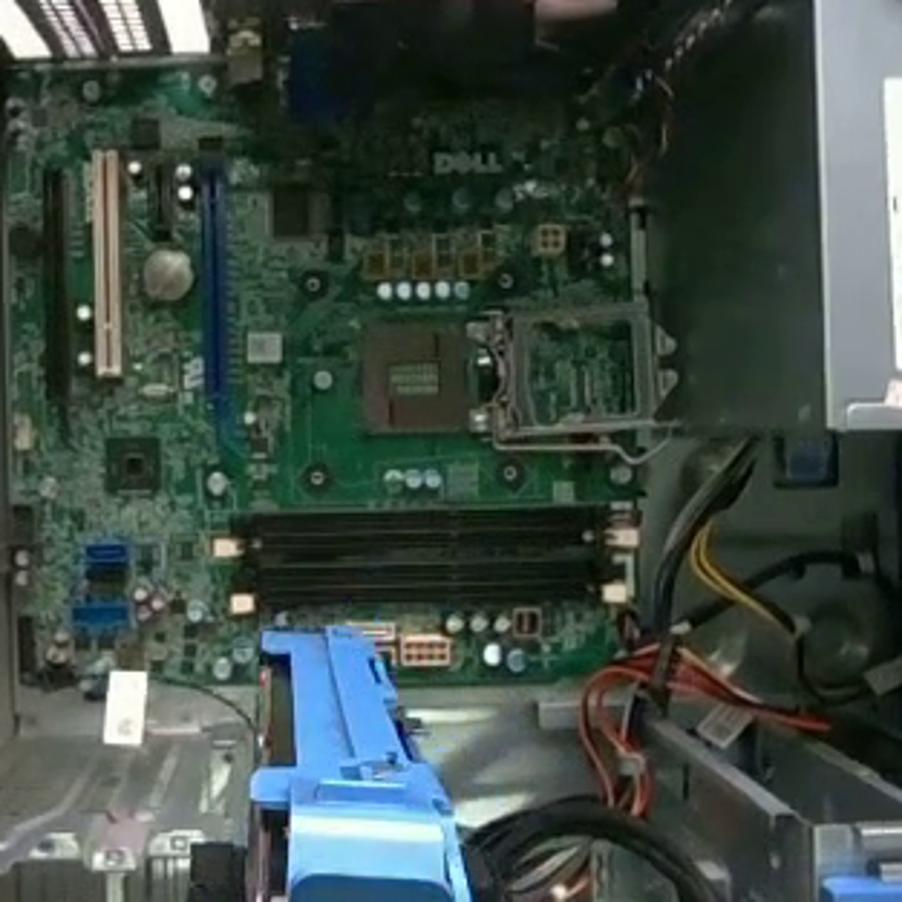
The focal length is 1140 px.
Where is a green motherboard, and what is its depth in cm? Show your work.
Pixel: (335, 370)
Opposite edges: (10, 378), (656, 374)
Size in the image = sqrt((656 - 10)^2 + (378 - 374)^2) = 646 px
Actual size: about 24.4 cm
Distance = focal length * actual size / size in the image = 1140 * 24.4 / 646 = 43.1 cm
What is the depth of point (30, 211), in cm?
44.3
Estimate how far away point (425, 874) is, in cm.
11.6
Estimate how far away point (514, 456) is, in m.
0.443
